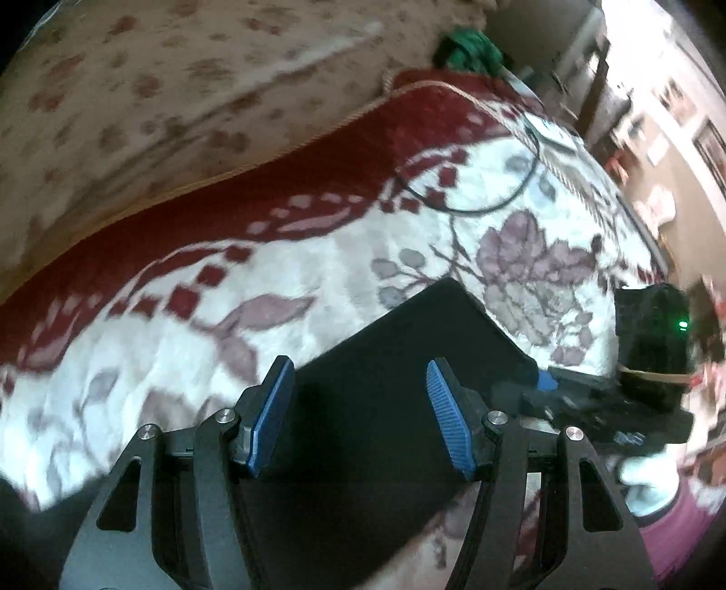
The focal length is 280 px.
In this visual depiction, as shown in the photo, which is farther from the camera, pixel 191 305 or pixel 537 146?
pixel 537 146

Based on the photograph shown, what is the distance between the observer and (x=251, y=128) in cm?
24.5

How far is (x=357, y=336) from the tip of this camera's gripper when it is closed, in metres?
0.03

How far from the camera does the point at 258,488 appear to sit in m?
0.11

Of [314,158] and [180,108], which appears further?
[314,158]

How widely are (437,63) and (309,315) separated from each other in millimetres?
483

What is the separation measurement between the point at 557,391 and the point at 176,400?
231 mm

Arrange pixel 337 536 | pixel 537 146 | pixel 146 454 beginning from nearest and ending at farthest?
pixel 146 454 < pixel 337 536 < pixel 537 146

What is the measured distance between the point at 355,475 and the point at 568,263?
27.3 cm

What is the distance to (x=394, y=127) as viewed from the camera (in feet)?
0.96

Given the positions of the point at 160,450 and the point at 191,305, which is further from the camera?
the point at 191,305

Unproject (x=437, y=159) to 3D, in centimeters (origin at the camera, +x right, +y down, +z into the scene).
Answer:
(8.9, -15.7, 28.3)

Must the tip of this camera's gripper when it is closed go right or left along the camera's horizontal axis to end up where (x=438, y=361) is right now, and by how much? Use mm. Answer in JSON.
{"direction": "right", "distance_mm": 33}

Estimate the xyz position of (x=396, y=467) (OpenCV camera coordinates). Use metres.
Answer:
(0.019, 0.089, 0.126)

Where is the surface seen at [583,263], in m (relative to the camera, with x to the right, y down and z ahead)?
(0.232, -0.034, 0.220)

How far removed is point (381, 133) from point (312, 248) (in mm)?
186

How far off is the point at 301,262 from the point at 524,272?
218 millimetres

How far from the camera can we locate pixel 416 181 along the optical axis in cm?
29.5

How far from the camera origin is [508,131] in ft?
0.85

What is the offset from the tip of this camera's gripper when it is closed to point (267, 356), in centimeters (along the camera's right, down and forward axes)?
(-5.6, 0.2, 3.1)

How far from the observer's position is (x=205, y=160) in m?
0.23

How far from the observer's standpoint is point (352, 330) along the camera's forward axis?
188 millimetres

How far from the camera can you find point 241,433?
0.07 meters

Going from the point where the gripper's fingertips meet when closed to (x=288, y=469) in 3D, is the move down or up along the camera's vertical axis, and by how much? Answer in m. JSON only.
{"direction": "down", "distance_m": 0.051}

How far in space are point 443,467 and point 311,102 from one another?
0.37 m

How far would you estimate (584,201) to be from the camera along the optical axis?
22.9 cm

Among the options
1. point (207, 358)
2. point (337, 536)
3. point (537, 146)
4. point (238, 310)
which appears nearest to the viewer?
point (337, 536)
